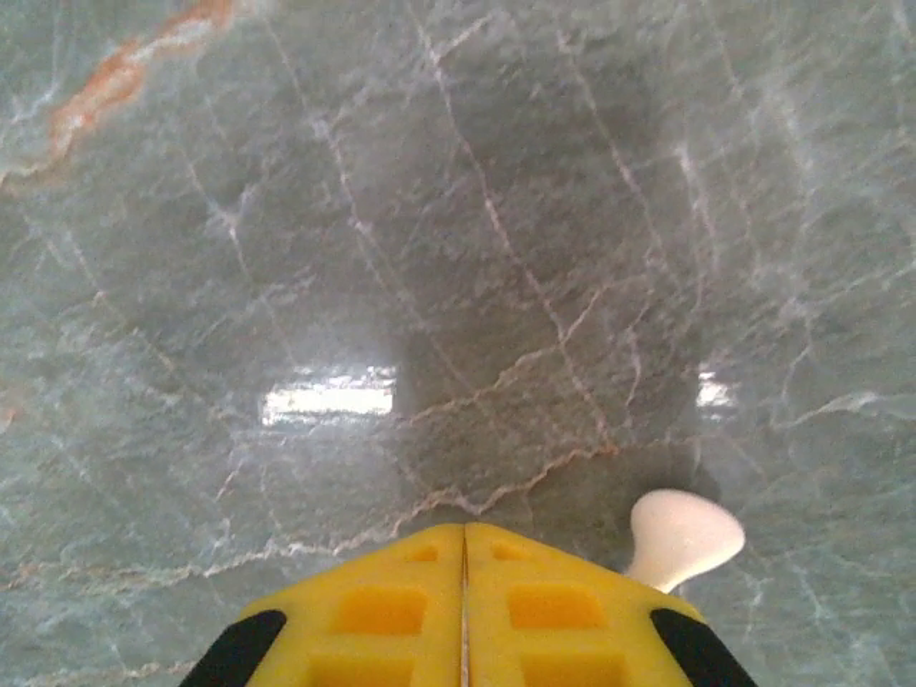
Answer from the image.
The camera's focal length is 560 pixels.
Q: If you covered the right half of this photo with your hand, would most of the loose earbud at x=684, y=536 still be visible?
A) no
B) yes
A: A
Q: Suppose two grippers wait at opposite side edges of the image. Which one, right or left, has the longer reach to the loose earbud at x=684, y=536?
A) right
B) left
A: B
